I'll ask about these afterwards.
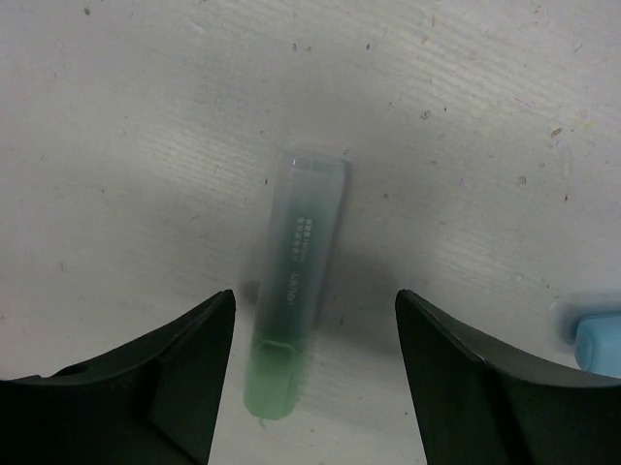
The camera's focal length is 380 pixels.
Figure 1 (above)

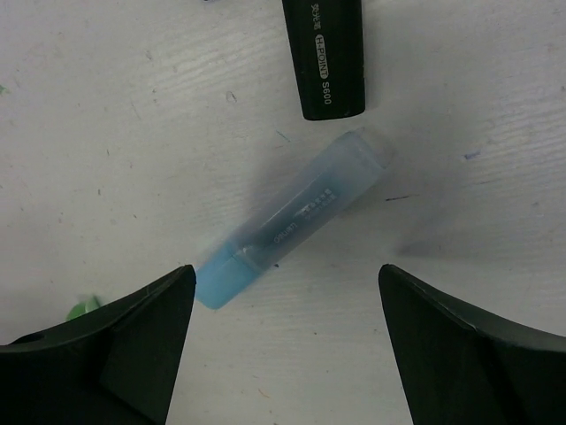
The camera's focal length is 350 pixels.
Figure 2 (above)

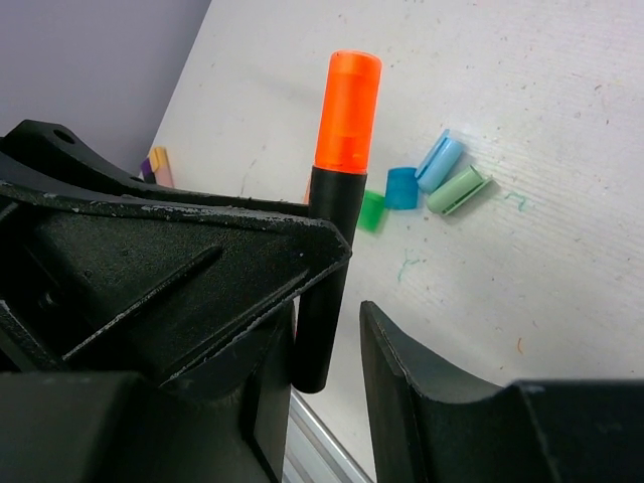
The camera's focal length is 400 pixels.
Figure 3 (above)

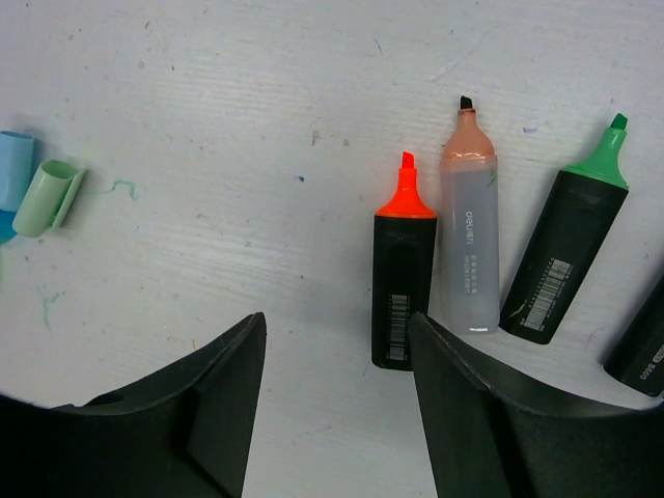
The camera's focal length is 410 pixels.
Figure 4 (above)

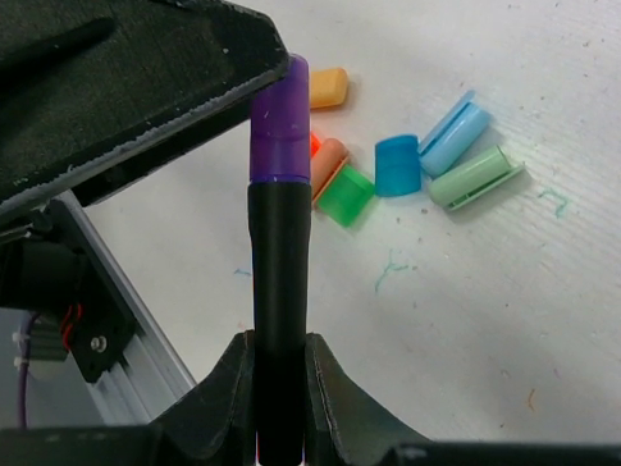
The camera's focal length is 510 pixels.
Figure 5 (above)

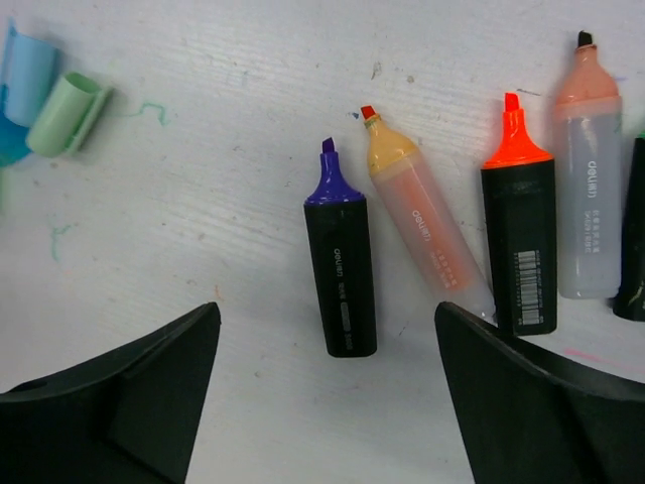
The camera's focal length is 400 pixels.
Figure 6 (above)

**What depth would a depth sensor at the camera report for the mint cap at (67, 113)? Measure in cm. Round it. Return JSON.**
{"estimate_cm": 18}

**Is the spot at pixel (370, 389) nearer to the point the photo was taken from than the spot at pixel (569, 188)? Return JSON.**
{"estimate": false}

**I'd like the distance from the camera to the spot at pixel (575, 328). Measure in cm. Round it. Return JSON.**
{"estimate_cm": 17}

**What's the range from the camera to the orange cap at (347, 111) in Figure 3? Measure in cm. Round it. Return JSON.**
{"estimate_cm": 11}

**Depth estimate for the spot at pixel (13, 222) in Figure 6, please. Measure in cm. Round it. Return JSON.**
{"estimate_cm": 21}

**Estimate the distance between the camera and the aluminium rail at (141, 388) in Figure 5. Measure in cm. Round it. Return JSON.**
{"estimate_cm": 37}

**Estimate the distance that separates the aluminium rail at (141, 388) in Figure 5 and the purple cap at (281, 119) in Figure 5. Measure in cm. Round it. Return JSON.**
{"estimate_cm": 31}

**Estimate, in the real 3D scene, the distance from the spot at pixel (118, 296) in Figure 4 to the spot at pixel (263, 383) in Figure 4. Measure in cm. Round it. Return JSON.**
{"estimate_cm": 9}

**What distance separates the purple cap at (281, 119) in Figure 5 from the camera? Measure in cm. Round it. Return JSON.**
{"estimate_cm": 12}

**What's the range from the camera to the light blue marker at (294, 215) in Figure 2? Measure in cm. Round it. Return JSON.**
{"estimate_cm": 15}

